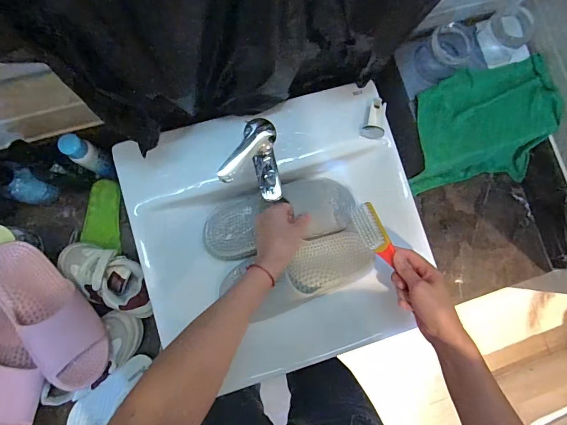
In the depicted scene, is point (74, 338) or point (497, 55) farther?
point (497, 55)

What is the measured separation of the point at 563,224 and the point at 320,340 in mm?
511

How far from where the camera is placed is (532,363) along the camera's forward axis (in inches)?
49.28

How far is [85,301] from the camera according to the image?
22.71 inches

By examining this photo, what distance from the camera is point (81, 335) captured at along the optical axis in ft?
1.784

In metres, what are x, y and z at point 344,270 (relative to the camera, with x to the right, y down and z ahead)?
(0.100, 0.096, 0.586)

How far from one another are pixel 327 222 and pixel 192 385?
13.52 inches

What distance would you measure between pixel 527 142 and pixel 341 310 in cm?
47.1

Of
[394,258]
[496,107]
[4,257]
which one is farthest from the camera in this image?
[496,107]

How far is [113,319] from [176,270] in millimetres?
154

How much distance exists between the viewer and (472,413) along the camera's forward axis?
39.3 cm

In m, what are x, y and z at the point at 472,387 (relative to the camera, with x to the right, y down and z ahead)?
(0.211, 0.196, 0.395)

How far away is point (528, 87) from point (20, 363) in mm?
953

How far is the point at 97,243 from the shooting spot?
66.1 cm

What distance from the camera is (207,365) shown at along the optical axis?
364mm

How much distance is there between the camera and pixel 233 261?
598 millimetres

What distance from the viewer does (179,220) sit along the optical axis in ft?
1.899

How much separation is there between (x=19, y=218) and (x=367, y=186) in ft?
1.975

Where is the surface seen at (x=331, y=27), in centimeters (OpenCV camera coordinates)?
(5.9, -22.5, 43.3)

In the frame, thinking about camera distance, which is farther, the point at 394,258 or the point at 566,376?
the point at 566,376

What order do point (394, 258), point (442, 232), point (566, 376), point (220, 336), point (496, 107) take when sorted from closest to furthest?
point (220, 336), point (394, 258), point (496, 107), point (442, 232), point (566, 376)

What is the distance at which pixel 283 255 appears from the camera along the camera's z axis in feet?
1.591
